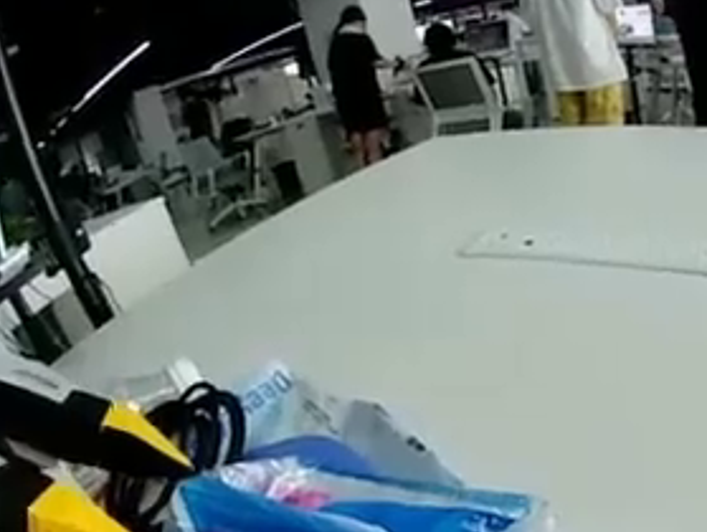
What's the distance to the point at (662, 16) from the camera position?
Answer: 2.750 m
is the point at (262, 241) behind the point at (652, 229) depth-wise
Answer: yes
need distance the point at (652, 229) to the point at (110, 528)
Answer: 0.456 m
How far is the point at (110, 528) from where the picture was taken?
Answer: 0.159 m
